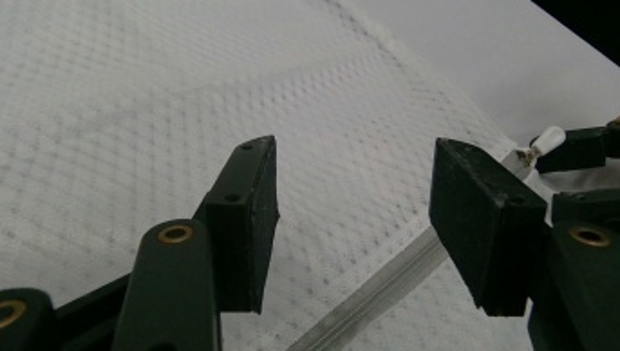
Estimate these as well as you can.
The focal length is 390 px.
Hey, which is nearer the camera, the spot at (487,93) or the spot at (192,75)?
the spot at (192,75)
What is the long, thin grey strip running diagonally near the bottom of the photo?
It looks like a zipper.
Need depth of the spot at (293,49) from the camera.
23 centimeters
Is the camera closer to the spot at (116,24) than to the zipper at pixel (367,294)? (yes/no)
no
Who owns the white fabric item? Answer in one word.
Unknown
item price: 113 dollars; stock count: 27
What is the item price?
The item price is 113 dollars.
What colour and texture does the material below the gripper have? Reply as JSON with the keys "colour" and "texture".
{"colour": "white", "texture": "mesh"}
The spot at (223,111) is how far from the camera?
19 centimeters
